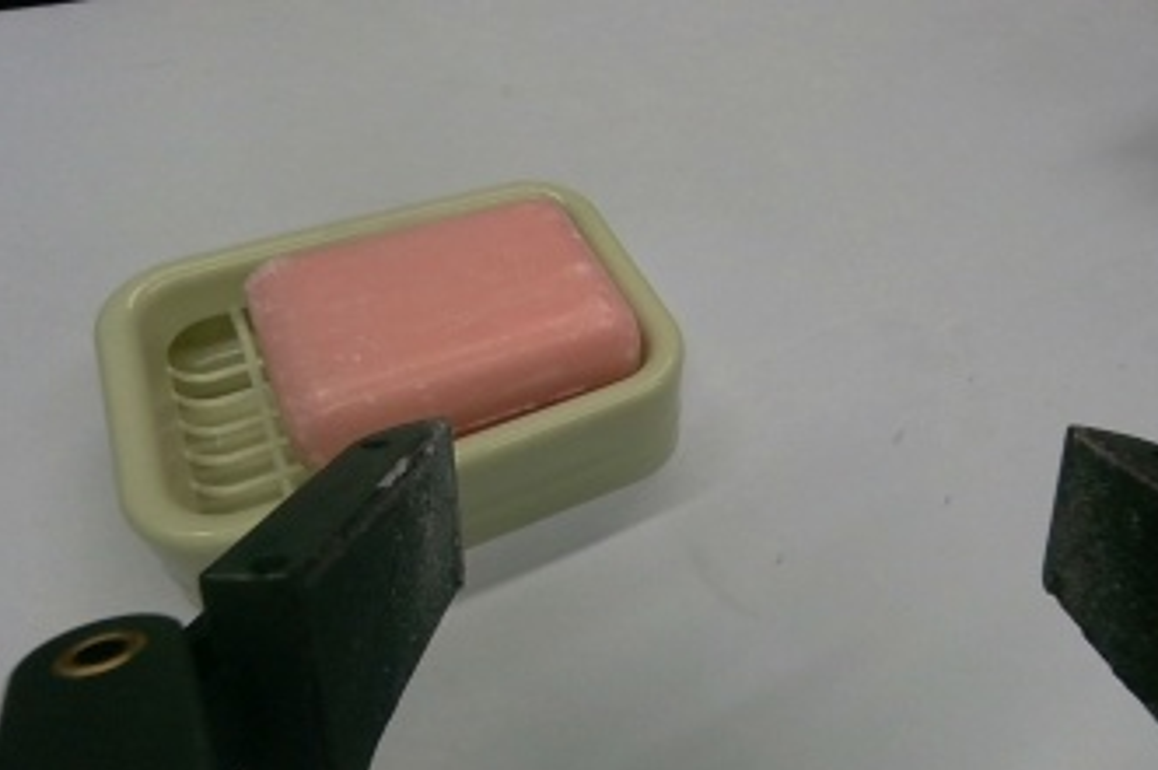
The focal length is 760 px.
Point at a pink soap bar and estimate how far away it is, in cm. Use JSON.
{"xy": [460, 320], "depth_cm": 16.4}
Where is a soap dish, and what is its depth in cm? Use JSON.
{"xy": [208, 463], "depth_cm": 16.5}
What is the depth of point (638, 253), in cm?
24.8
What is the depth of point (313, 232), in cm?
19.3
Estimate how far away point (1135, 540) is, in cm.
8.0
